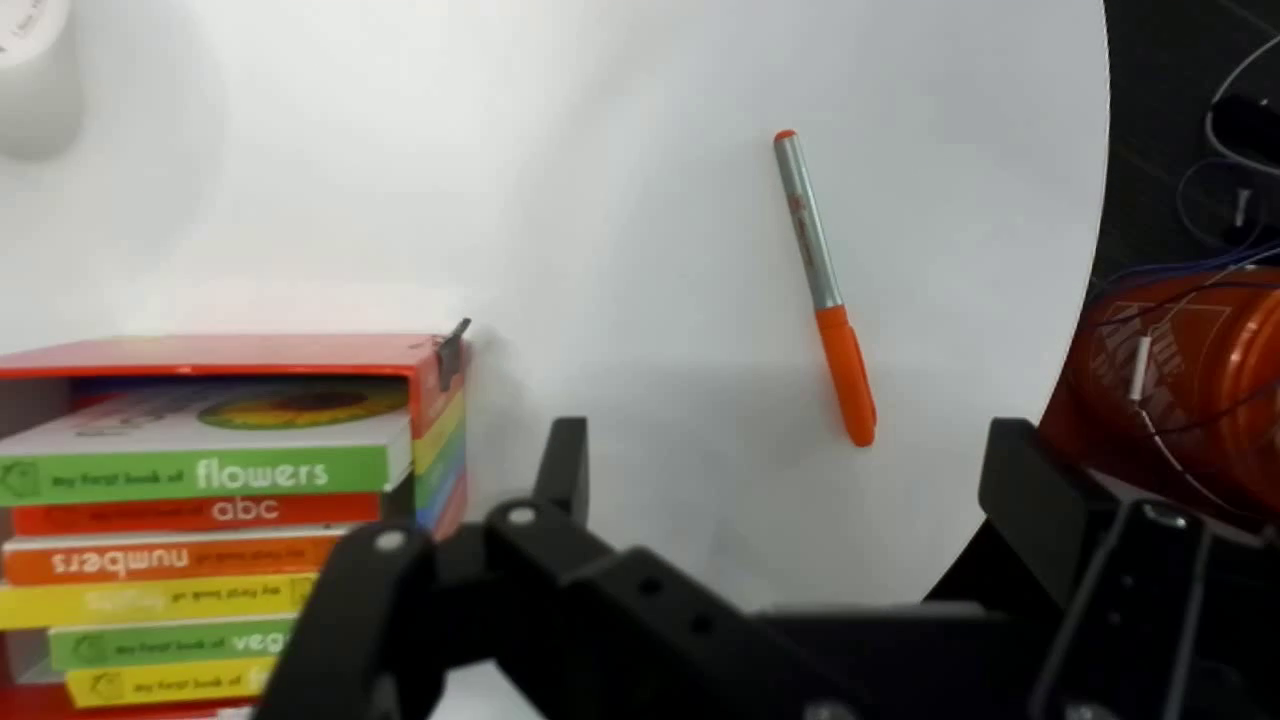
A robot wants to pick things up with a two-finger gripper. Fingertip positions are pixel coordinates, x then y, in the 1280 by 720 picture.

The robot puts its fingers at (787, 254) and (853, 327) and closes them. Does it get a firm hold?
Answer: No

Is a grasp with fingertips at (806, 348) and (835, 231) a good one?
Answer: No

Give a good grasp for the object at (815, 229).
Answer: [[784, 305], [858, 282]]

